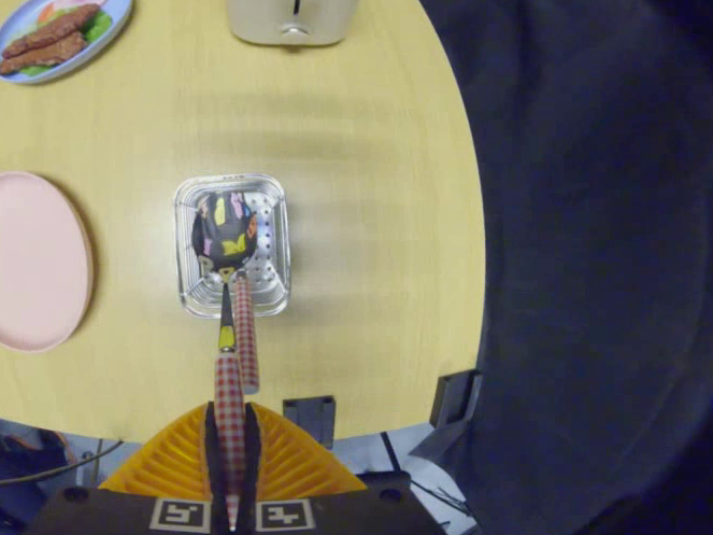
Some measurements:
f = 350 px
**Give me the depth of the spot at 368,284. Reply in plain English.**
The range from the camera to the spot at 368,284 is 34.8 centimetres.

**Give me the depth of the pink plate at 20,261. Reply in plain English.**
The range from the camera to the pink plate at 20,261 is 23.2 centimetres.

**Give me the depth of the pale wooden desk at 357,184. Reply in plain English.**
The range from the camera to the pale wooden desk at 357,184 is 33.3 centimetres.

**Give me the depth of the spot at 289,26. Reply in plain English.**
The range from the camera to the spot at 289,26 is 23.8 centimetres.

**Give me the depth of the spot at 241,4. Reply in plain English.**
The range from the camera to the spot at 241,4 is 20.0 centimetres.

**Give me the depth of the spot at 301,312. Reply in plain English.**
The range from the camera to the spot at 301,312 is 33.2 centimetres.

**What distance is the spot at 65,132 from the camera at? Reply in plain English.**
The z-distance from the camera to the spot at 65,132 is 23.4 centimetres.

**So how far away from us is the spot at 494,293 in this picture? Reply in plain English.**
As far as I can tell, the spot at 494,293 is 40.9 centimetres from the camera.

